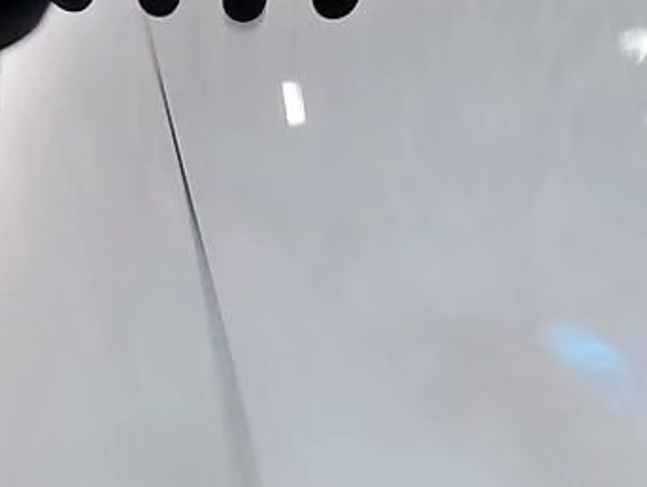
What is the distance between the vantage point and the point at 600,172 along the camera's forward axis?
55.3 centimetres

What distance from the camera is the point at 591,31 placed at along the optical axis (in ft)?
1.827

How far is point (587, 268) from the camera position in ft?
1.798

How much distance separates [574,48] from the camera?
553 millimetres
